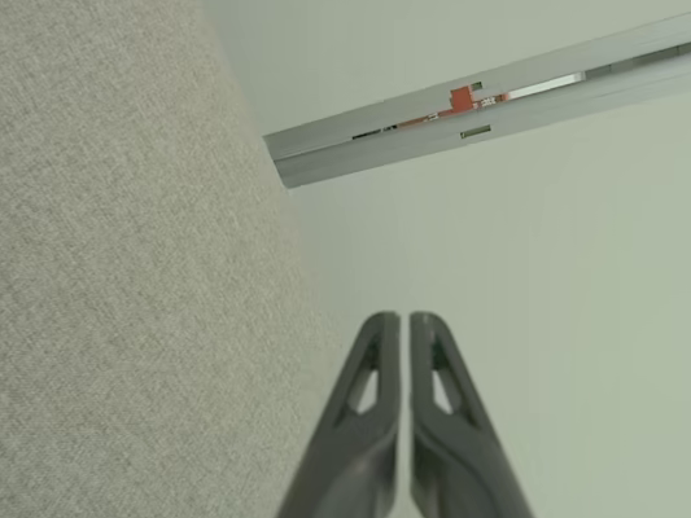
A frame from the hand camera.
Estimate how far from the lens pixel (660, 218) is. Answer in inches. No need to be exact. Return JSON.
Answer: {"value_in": 30}
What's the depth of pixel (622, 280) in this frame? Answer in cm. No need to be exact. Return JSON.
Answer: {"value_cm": 80}
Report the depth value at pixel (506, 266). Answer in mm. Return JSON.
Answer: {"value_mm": 820}
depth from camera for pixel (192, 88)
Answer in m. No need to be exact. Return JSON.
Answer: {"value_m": 0.35}
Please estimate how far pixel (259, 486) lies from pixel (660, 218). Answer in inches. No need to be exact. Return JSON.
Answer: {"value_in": 25}
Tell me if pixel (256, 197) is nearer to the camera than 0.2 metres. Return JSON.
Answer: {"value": false}
